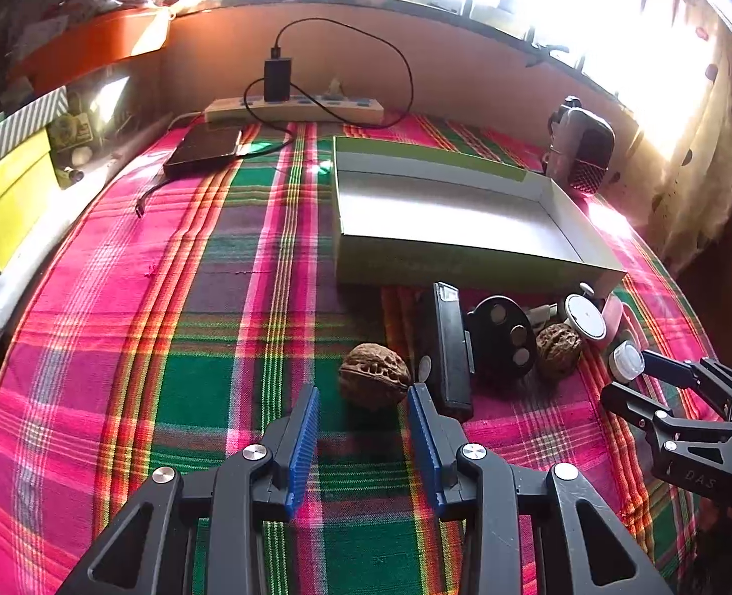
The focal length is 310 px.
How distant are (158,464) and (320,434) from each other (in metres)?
0.074

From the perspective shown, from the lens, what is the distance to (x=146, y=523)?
45mm

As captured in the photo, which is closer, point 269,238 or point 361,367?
point 361,367

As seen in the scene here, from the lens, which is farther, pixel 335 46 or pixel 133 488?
pixel 335 46

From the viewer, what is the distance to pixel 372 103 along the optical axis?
0.399m

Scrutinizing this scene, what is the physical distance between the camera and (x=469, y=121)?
51.2 centimetres

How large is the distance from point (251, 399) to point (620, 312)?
0.805 feet

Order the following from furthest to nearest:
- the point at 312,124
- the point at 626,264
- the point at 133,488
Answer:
the point at 312,124, the point at 626,264, the point at 133,488

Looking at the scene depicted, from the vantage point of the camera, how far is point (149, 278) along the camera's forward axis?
16.0 cm

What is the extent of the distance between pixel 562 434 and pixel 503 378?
50 millimetres

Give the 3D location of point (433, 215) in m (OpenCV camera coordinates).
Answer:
(0.054, -0.066, 0.241)

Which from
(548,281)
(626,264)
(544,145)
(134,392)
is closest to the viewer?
(134,392)

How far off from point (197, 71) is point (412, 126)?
387 millimetres

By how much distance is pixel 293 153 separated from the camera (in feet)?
0.958

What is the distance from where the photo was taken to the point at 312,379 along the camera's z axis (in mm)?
136

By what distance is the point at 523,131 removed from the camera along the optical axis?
1.711 ft

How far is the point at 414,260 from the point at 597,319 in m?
0.119

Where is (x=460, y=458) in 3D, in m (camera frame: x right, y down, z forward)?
(0.025, 0.043, 0.072)

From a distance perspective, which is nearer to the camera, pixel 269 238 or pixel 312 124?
pixel 269 238

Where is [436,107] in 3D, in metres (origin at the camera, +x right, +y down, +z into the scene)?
(0.130, -0.354, 0.490)

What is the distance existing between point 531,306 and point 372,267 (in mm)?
114

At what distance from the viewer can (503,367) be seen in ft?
0.477

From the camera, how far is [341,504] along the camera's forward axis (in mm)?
102
